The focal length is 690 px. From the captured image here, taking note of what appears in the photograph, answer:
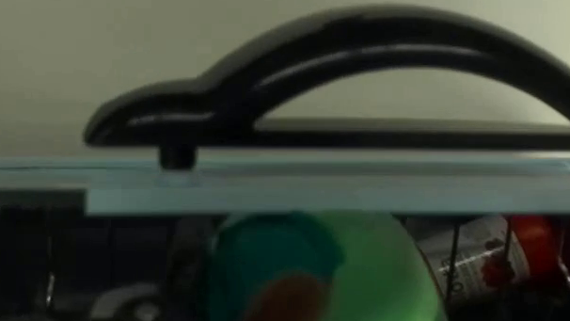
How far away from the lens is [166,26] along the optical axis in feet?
1.002

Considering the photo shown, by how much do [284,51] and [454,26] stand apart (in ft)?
0.122

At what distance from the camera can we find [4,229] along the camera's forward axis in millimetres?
240

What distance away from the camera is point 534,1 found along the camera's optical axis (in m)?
0.327

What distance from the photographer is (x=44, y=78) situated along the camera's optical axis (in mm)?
305

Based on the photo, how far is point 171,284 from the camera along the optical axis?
126 millimetres

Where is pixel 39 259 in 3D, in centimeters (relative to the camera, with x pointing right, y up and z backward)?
(-9.3, -3.7, -25.9)

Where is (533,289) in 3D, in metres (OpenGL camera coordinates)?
(0.107, -0.056, -0.302)

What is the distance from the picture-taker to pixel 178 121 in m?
0.156

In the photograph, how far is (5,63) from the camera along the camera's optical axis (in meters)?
0.300

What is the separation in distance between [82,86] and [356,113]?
5.06 inches

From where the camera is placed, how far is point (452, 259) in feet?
0.982

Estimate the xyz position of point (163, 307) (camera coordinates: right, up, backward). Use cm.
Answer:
(-2.1, -2.5, -11.6)

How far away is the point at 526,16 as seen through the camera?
1.079 feet

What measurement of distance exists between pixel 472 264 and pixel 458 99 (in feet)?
0.274
